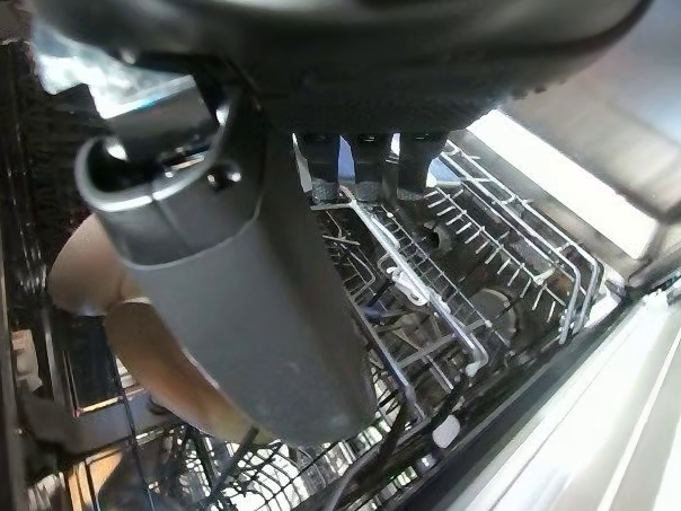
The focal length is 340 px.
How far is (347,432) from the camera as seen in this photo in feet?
0.311

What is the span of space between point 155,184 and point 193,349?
0.033 m

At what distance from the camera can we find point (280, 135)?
0.210 ft

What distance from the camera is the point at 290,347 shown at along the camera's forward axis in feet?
0.227

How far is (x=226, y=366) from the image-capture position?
6.8 cm

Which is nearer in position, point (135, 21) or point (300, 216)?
point (135, 21)

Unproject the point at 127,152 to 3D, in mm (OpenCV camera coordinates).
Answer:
(-32, -16, 53)

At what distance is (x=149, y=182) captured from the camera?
52mm

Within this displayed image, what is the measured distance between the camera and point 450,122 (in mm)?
74

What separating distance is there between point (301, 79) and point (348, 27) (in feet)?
0.038

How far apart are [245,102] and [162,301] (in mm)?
37

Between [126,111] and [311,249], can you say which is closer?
[126,111]

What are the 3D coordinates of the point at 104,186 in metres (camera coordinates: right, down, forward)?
(-0.036, -0.011, 0.053)

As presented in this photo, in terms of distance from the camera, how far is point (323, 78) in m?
0.055

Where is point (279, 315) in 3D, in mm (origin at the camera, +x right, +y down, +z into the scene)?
(-12, 11, 64)

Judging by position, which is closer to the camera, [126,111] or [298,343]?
[126,111]

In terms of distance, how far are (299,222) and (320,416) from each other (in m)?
0.051

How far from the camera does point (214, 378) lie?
0.069 metres

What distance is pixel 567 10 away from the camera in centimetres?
4.5

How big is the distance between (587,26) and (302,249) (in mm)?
55
